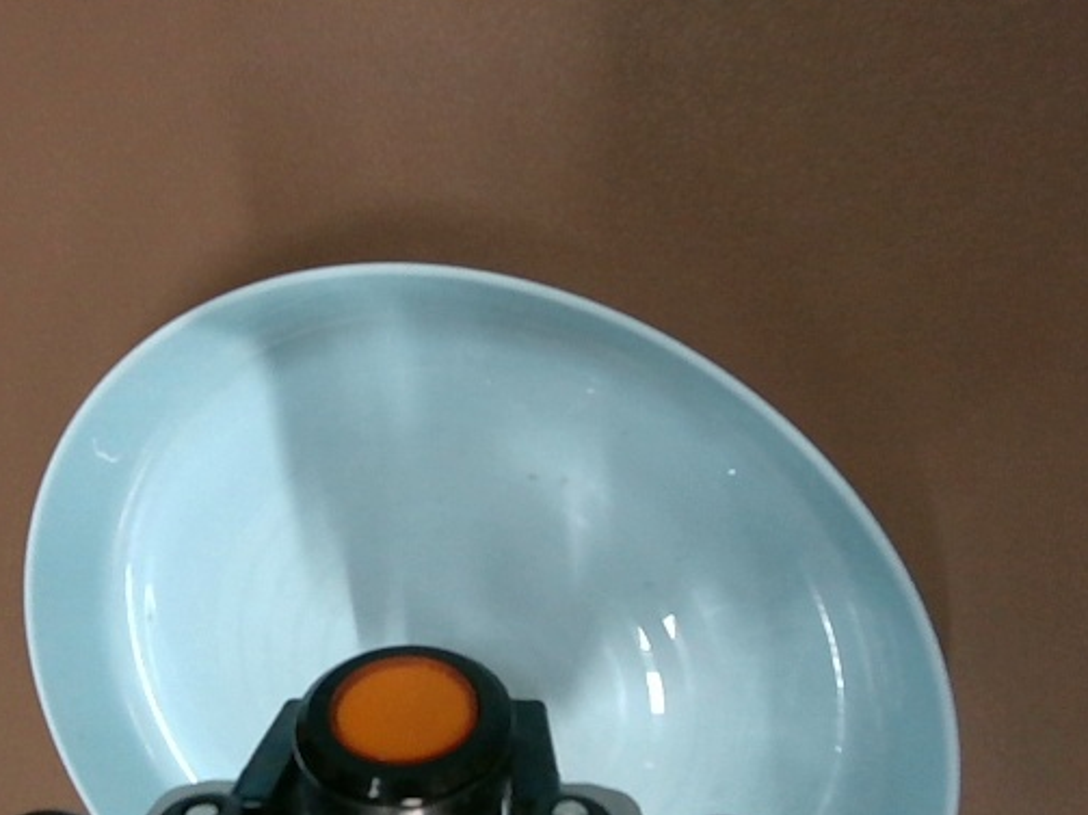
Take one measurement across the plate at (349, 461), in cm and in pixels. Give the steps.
Physical size ≈ 17.0 cm
Edges: (33, 521), (931, 632)
Size in pixels = √((931 − 33)² + (632 − 521)²) = 905 px
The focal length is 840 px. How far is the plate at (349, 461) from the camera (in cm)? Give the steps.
Depth = focal length × physical size ÷ size in pixels = 840 × 17.0 ÷ 905 = 15.8 cm
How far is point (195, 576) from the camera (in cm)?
18.6
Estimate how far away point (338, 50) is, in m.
0.145
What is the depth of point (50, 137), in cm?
16.8
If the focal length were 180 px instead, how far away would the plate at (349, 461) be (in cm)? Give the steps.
Depth = focal length × physical size ÷ size in pixels = 180 × 17.0 ÷ 905 = 3.4 cm
